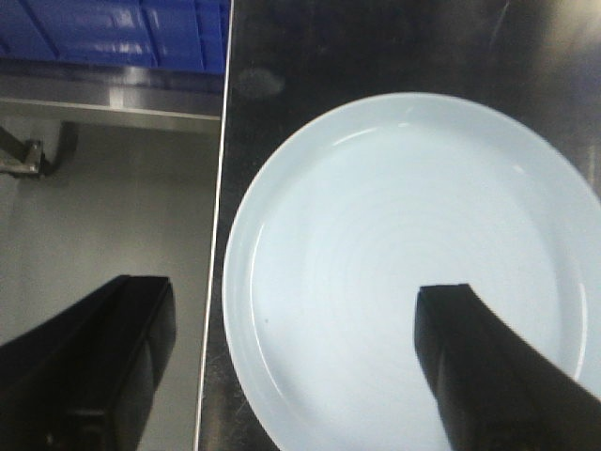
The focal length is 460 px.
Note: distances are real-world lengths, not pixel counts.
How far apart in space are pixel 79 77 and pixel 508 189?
0.623 m

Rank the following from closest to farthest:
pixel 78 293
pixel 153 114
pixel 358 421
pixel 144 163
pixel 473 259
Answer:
pixel 358 421
pixel 473 259
pixel 153 114
pixel 78 293
pixel 144 163

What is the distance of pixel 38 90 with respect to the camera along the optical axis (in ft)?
2.143

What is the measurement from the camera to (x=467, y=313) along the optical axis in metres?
0.097

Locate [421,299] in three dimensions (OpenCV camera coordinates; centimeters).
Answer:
(3.0, 2.2, 10.7)

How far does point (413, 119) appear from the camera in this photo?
23.1cm

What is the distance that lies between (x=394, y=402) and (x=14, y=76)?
0.682 m

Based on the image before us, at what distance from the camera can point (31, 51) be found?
25.60 inches

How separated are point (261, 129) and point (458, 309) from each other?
0.518ft

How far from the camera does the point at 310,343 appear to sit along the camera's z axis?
207 mm

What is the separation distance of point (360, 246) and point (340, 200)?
0.079 ft

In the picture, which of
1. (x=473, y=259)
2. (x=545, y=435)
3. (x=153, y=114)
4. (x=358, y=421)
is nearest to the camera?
(x=545, y=435)

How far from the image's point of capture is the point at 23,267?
3.268 ft

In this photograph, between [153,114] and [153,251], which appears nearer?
[153,114]

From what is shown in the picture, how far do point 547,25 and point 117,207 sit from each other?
966 millimetres

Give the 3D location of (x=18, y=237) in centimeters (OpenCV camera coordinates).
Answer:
(-59.0, 7.0, 101.4)

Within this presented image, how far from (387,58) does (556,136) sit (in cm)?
9.9

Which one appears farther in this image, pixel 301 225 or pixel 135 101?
pixel 135 101

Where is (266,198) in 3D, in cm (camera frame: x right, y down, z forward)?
(-1.1, -0.3, 22.1)

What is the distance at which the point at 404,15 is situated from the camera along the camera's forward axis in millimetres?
261

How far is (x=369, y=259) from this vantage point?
0.713ft

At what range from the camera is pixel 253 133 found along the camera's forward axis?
0.234m

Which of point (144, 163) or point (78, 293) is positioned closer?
point (78, 293)
